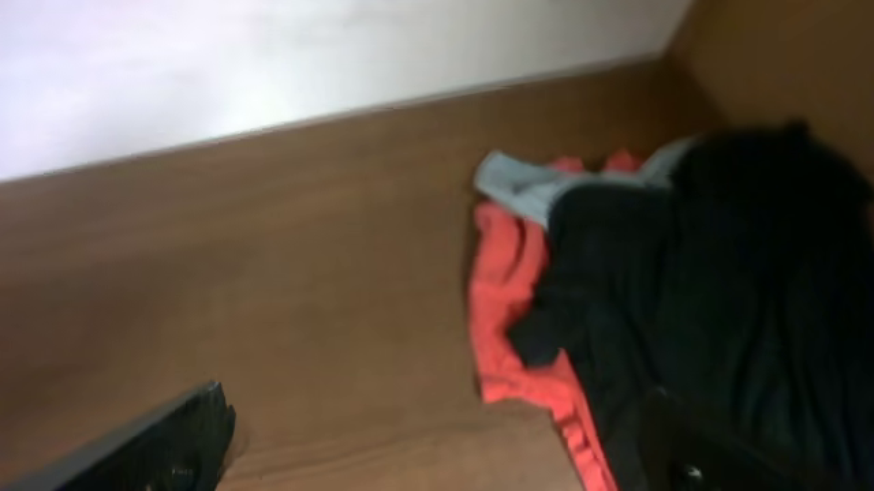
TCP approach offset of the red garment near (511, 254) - 34.8 cm
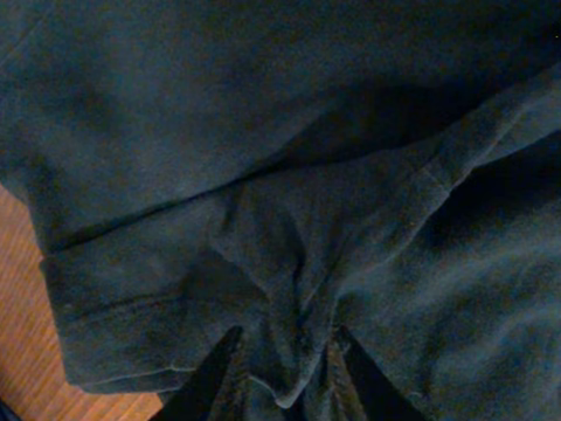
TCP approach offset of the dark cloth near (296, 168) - 4.3 cm
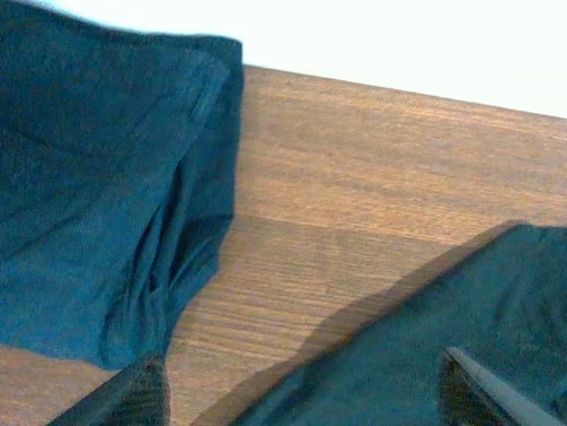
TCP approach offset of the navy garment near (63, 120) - 23.9 cm
